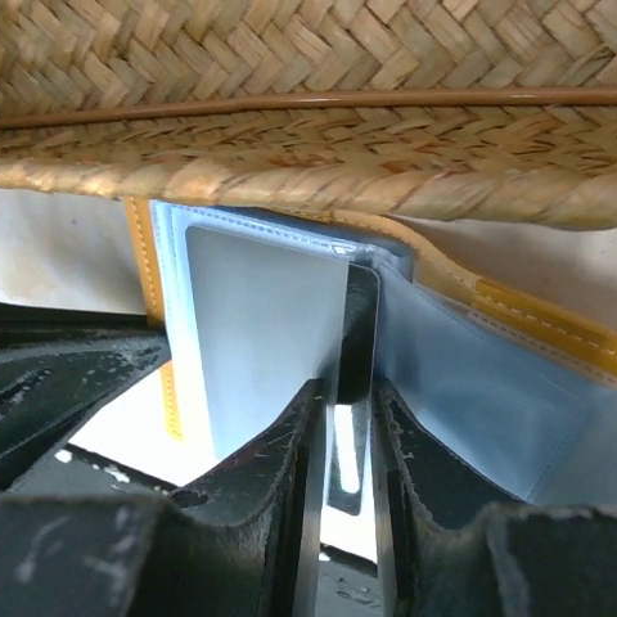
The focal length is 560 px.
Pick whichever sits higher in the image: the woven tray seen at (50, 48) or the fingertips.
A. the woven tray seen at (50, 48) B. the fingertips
A. the woven tray seen at (50, 48)
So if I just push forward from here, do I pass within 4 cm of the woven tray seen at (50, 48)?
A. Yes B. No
B. No
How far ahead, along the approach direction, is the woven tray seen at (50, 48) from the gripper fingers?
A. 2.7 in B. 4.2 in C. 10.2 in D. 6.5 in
A. 2.7 in
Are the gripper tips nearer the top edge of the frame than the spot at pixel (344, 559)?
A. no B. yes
B. yes
